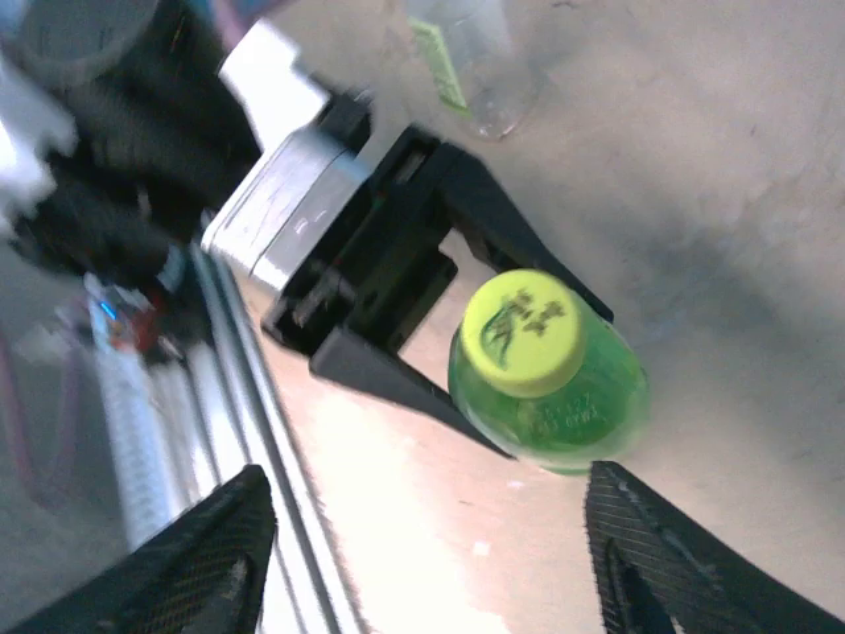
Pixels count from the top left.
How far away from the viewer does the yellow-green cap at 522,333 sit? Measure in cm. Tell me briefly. The distance from the camera to the yellow-green cap at 522,333 is 12.6 cm.
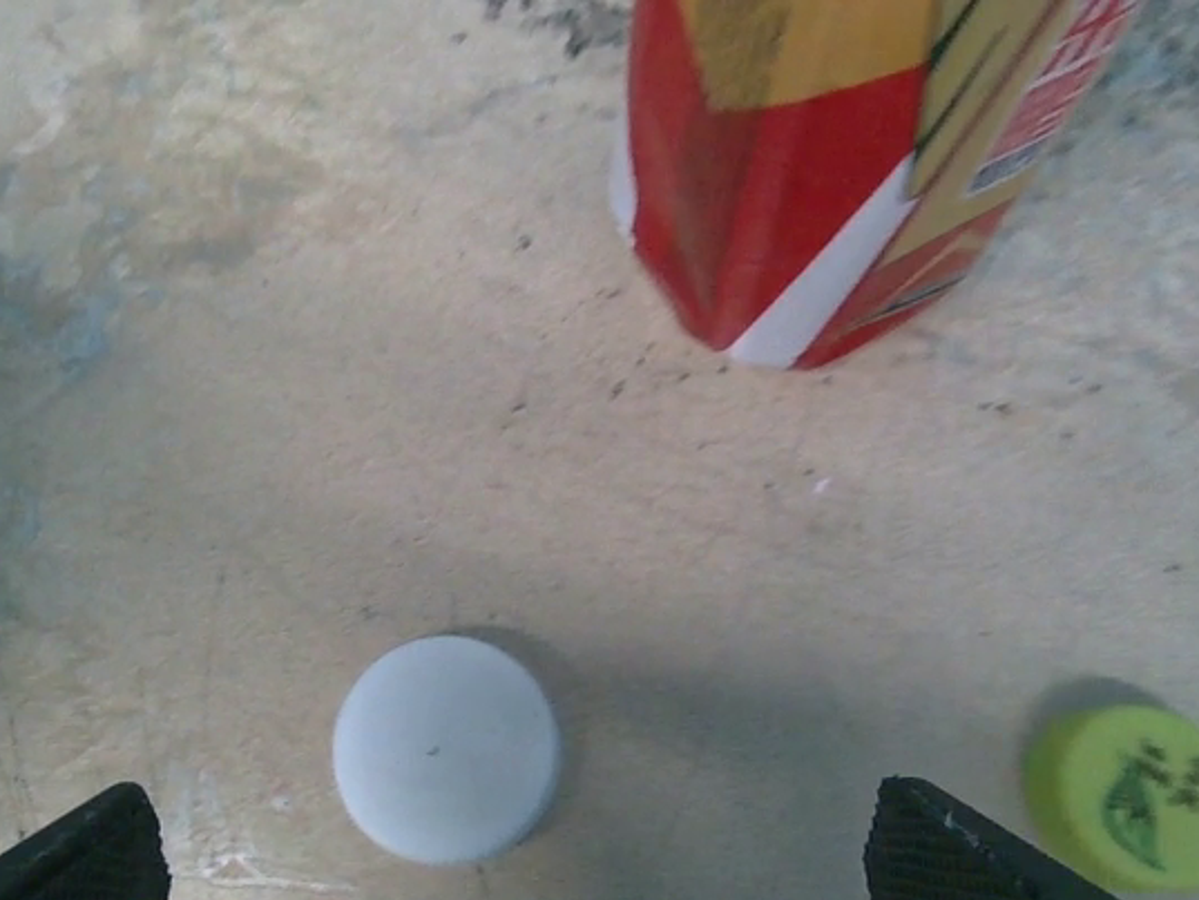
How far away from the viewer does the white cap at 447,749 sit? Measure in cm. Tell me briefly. The distance from the camera to the white cap at 447,749 is 15.3 cm.
